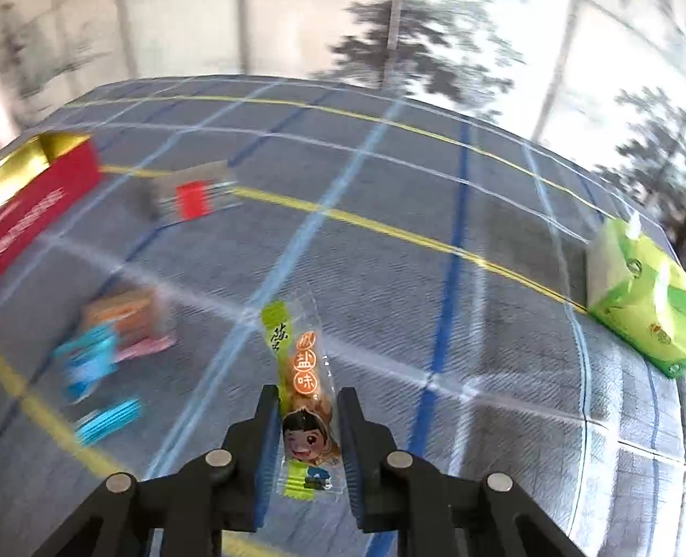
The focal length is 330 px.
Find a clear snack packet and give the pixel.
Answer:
[300,366]

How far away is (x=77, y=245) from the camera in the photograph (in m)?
0.201

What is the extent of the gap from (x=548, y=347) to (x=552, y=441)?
0.210ft

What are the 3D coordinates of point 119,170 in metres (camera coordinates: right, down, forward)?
(-0.229, -0.121, 0.278)

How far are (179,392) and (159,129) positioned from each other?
354 millimetres

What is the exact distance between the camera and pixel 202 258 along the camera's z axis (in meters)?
0.204

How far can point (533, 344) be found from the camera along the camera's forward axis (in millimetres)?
185

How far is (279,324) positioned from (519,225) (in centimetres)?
24.9

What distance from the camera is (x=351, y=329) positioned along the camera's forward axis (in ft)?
0.591

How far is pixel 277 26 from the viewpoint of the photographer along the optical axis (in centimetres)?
80.4

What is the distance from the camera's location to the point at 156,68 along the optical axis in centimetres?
93.9

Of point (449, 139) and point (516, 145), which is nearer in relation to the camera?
point (449, 139)

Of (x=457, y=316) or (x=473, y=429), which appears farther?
(x=457, y=316)

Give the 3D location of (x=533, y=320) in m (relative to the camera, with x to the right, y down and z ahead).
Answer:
(0.131, 0.026, 0.199)

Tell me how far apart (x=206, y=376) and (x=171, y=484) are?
0.096 meters

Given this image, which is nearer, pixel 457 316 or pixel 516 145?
pixel 457 316

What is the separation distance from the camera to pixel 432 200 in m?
0.276

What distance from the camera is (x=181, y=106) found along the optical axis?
405 mm
